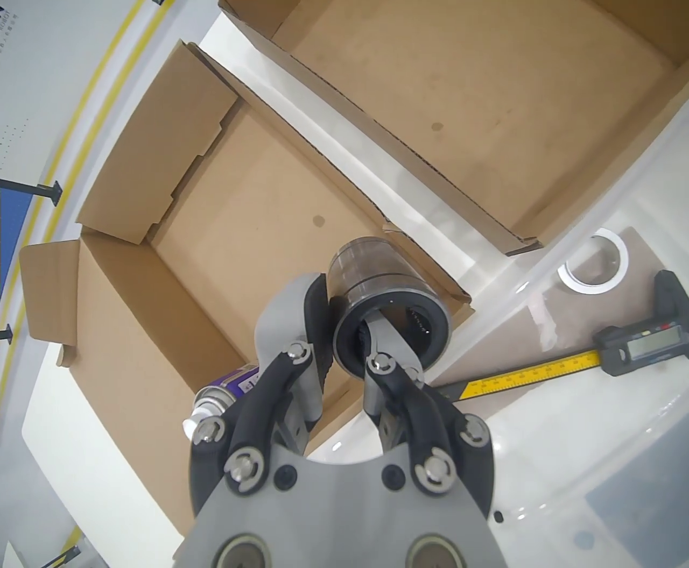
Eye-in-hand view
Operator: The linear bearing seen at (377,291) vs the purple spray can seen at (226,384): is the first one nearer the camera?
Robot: yes
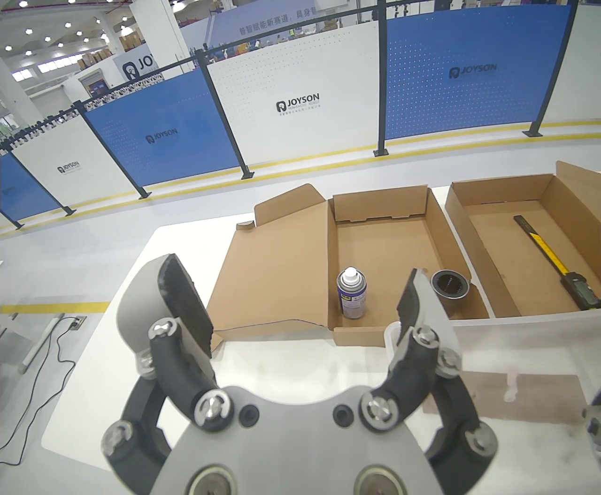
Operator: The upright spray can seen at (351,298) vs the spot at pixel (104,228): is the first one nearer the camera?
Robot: yes
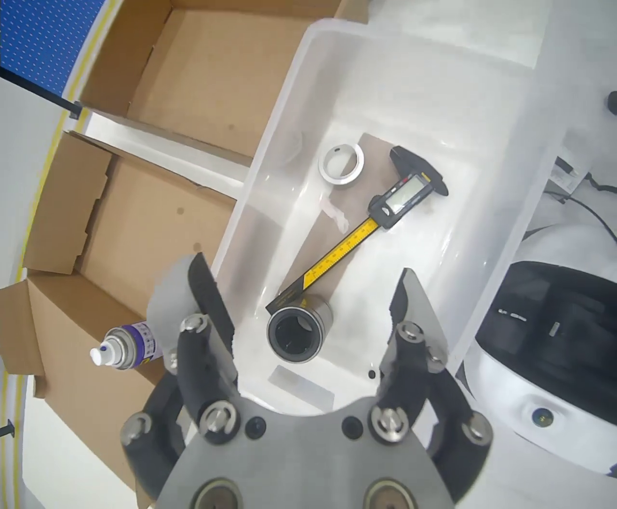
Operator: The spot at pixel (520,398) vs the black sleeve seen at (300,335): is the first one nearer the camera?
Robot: no
